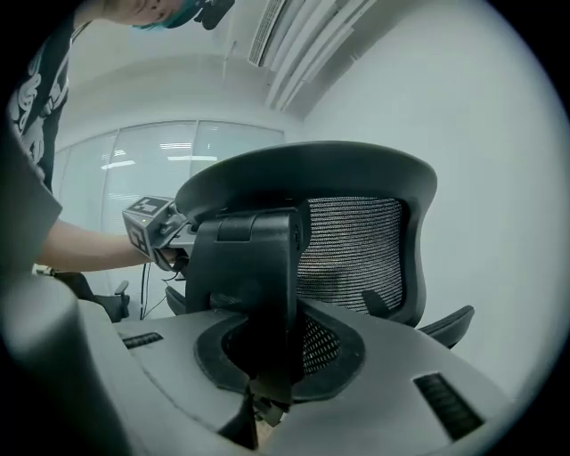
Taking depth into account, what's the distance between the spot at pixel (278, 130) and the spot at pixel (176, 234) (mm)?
1862 mm
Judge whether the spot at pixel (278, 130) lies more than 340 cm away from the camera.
no
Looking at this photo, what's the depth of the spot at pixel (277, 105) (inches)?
57 in
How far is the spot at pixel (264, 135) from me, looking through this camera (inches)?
58 in
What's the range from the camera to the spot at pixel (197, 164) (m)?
1.17 m
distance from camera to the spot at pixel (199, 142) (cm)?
117 cm
